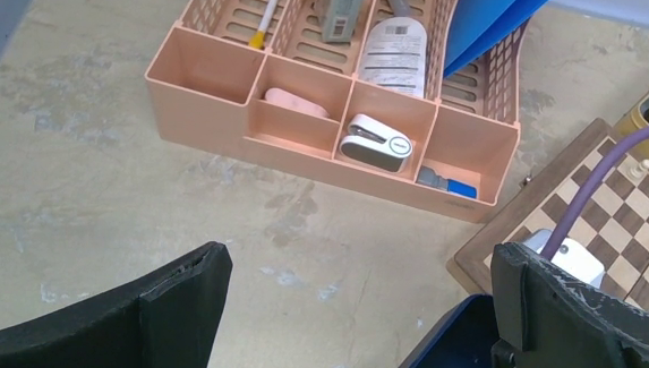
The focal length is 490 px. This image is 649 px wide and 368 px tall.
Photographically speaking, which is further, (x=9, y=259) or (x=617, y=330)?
(x=9, y=259)

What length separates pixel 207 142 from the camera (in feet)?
1.534

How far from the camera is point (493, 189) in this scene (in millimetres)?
460

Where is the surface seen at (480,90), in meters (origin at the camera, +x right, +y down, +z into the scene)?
(0.187, -0.112, 0.558)

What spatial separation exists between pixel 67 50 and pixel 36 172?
5.44 inches

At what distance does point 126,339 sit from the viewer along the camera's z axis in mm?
96

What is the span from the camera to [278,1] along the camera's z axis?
0.564m

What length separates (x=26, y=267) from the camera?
41.2 cm

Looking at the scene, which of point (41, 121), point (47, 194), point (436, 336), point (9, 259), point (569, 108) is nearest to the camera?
point (436, 336)

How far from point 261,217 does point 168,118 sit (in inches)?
4.70

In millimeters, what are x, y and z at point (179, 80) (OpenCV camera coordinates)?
(-134, -98, 479)

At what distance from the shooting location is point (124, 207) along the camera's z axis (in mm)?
445

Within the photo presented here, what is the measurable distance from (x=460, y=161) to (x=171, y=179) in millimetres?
282

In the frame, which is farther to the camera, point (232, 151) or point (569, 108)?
point (569, 108)

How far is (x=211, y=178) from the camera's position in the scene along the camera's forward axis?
1.538ft

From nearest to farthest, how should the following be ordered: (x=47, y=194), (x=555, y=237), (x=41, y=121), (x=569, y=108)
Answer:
(x=555, y=237) → (x=47, y=194) → (x=41, y=121) → (x=569, y=108)

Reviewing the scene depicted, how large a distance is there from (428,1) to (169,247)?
43.8cm

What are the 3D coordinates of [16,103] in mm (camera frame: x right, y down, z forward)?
(-276, -73, 478)

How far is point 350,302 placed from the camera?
431mm

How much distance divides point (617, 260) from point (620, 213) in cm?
5.8

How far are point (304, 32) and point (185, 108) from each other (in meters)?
0.204

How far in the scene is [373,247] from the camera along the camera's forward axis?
1.502 ft

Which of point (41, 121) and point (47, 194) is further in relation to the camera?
point (41, 121)
